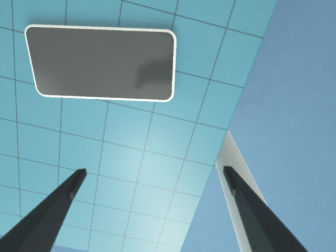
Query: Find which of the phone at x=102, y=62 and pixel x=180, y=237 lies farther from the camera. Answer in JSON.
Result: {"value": "pixel x=180, y=237"}
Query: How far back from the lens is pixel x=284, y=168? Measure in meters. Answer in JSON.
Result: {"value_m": 1.231}
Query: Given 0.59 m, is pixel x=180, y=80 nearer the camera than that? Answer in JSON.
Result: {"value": true}
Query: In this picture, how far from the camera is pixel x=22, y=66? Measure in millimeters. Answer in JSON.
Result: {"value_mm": 246}
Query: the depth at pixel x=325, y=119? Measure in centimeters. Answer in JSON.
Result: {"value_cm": 110.6}
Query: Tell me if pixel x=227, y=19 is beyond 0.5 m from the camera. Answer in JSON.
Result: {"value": false}
